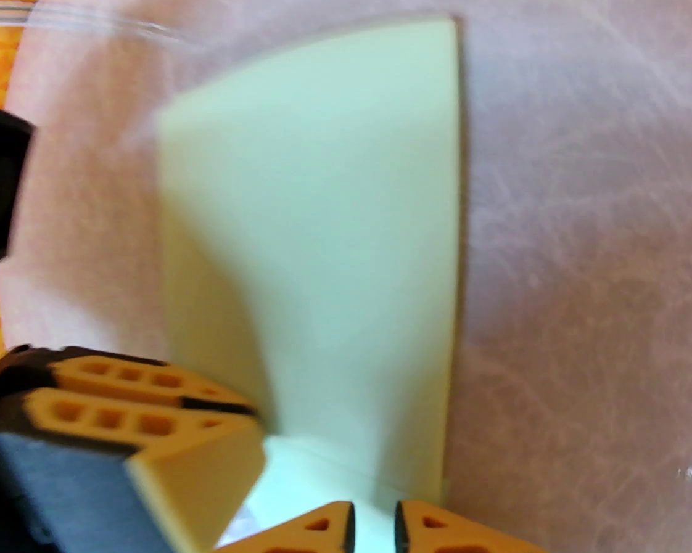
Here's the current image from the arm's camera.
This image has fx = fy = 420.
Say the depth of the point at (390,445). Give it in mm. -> The camera is 92 mm from the point at (390,445).
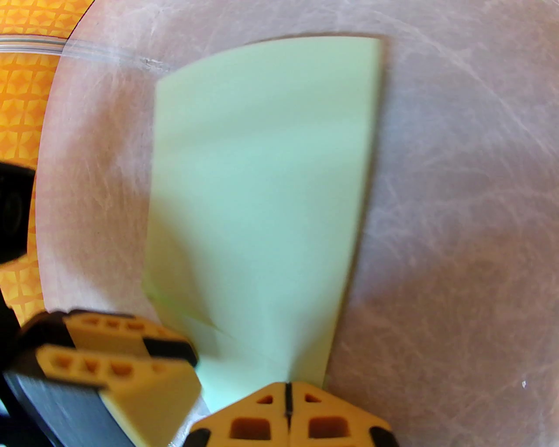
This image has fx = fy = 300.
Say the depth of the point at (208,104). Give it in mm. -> The camera is 104 mm from the point at (208,104).
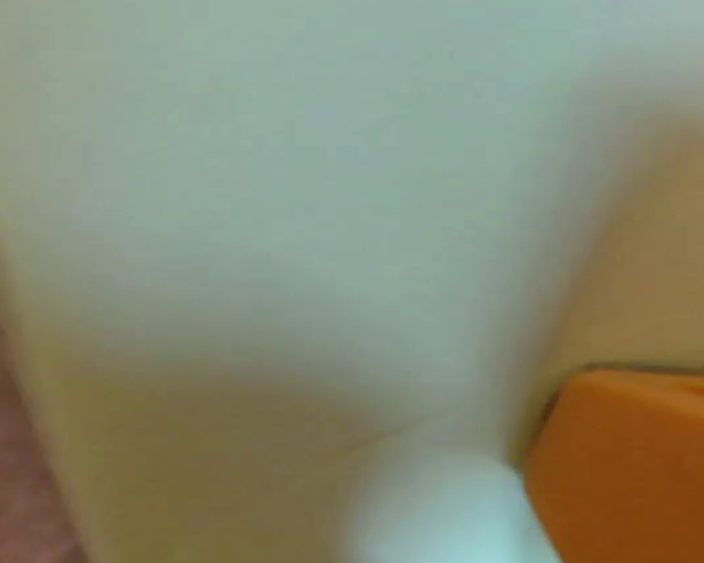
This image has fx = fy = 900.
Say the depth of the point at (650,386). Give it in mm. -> The camera is 93 mm from the point at (650,386).
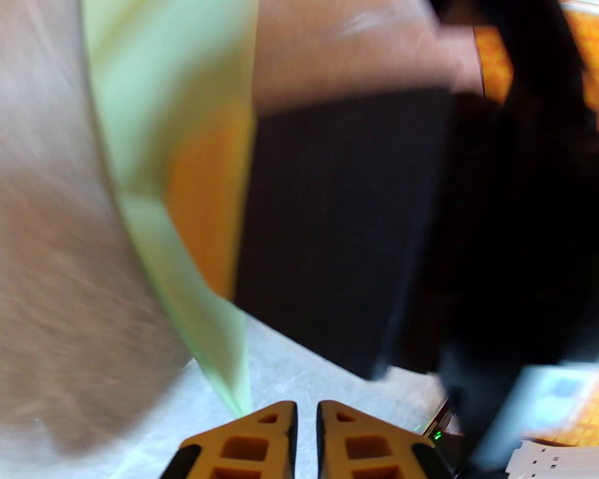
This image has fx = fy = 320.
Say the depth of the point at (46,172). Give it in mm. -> The camera is 59 mm from the point at (46,172).
